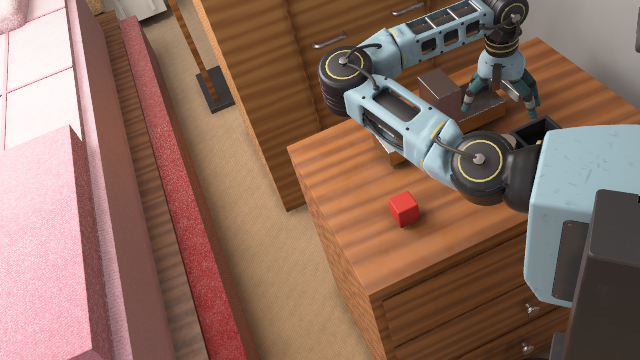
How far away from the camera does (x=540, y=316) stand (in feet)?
5.059

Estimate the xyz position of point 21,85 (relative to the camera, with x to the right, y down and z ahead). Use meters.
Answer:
(-1.141, -0.361, 2.144)

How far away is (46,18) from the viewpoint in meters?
2.508

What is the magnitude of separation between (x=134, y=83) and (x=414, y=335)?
6.289ft

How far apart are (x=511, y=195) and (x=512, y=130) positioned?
571 mm

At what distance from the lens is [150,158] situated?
226.5 cm

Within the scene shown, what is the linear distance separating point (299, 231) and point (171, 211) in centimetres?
50.3

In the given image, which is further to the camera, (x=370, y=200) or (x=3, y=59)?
(x=3, y=59)

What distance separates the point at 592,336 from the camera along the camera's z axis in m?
0.632

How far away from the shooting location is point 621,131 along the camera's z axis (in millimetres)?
717

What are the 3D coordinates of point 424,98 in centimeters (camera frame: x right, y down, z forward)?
(25.3, -19.8, 136.0)

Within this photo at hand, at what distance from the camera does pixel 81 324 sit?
123.2cm

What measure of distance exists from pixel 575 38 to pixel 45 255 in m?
1.619

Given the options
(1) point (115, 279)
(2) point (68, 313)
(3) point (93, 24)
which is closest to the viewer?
(2) point (68, 313)

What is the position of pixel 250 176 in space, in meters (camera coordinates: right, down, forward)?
(-0.310, -0.016, 2.507)

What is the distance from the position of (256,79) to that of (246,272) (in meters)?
0.756

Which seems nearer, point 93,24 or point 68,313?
point 68,313

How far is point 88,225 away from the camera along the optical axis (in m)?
1.514

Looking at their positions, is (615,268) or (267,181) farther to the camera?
(267,181)

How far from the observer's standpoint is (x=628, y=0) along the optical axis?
144.8cm

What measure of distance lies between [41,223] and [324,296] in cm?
96.8

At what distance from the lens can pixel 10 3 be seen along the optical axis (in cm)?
246.9

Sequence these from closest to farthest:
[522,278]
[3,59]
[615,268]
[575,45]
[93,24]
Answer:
[615,268]
[522,278]
[575,45]
[3,59]
[93,24]
